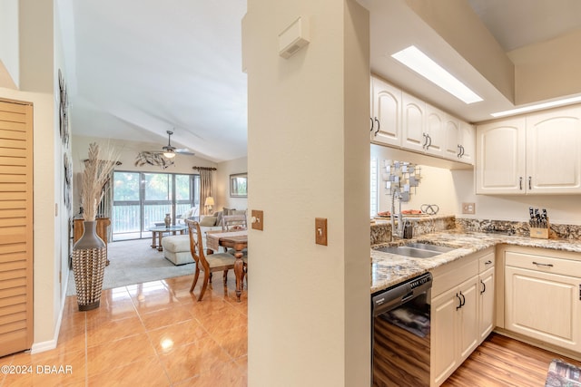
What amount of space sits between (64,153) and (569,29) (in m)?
5.28

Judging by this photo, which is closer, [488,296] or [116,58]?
[488,296]

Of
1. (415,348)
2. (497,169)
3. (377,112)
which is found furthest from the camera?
(497,169)

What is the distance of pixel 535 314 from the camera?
2174 millimetres

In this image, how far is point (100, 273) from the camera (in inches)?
113

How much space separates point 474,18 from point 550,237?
2.18 m

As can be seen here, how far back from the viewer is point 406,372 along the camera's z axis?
1.34 metres

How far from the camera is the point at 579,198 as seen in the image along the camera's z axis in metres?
2.43

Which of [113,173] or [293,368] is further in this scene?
[113,173]

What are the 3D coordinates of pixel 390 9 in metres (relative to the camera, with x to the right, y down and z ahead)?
(0.42, -0.78, 1.10)

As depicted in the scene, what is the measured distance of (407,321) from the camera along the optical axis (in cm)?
136

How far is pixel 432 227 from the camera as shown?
2895 mm

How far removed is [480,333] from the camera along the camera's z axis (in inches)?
83.4

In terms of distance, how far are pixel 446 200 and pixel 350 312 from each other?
9.40ft

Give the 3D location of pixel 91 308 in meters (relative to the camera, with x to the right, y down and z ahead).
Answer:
(-2.19, 1.27, 2.87)

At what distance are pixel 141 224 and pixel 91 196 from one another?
5.32m

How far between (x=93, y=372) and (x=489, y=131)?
4113 millimetres

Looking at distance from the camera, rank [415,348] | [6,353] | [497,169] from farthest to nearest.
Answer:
1. [497,169]
2. [6,353]
3. [415,348]

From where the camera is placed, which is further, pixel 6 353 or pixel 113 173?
pixel 113 173

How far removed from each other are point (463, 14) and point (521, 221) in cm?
227

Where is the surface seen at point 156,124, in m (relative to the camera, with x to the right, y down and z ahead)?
(-3.22, -1.66, 6.28)

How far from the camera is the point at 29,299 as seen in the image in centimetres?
206

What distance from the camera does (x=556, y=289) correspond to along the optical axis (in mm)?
2062
